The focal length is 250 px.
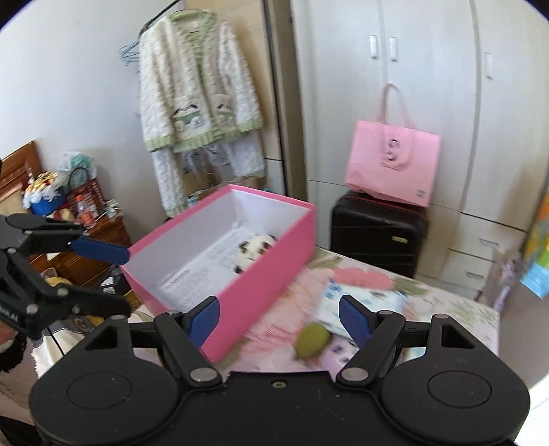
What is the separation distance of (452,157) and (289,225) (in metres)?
0.73

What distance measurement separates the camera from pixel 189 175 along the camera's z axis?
152.5 cm

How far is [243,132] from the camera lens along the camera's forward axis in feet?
3.64

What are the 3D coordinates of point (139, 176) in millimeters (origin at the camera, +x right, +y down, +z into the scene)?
(-889, -427, 1431)

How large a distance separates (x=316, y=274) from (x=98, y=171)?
1.43 meters

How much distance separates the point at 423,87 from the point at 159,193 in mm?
1617

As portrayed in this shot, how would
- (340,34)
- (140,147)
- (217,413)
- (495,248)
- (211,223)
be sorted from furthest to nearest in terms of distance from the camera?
(140,147) > (495,248) > (340,34) > (211,223) > (217,413)

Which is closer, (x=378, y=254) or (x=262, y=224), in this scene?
(x=262, y=224)

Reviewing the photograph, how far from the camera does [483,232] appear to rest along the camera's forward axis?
803mm

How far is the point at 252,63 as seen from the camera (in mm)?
1031

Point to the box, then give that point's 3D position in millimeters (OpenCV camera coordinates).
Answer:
(268, 274), at (-14, 45, 363)

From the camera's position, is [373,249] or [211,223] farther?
[373,249]

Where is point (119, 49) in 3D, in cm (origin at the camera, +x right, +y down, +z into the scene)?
(-93.1, -113.5, 95.2)

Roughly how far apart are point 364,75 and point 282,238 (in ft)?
2.57

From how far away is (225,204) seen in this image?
0.53 meters

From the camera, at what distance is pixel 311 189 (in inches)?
46.28

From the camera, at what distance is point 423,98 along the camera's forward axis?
0.69 m

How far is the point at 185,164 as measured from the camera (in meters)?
1.49
